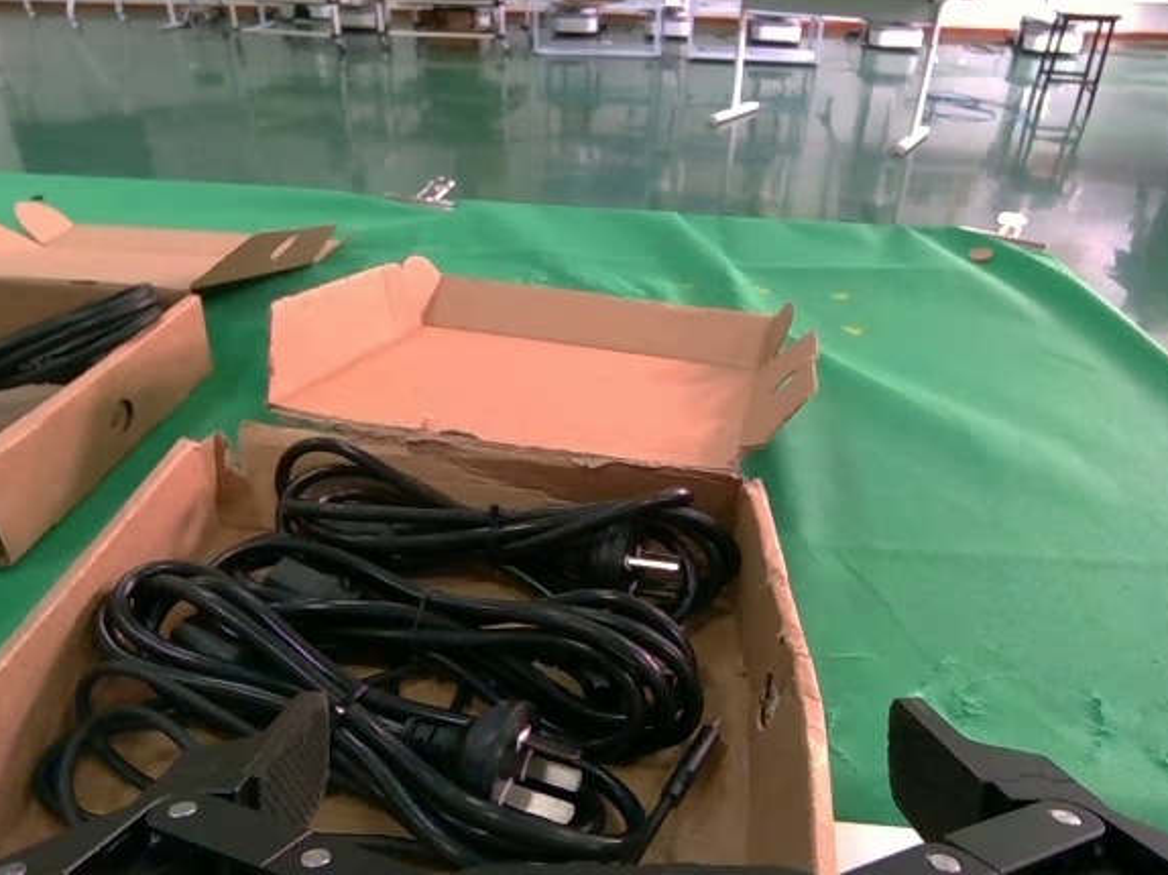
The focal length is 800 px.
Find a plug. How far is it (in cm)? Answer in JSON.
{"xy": [495, 757], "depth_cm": 23.0}
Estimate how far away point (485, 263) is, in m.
0.625
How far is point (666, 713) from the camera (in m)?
0.266
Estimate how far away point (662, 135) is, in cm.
330.9
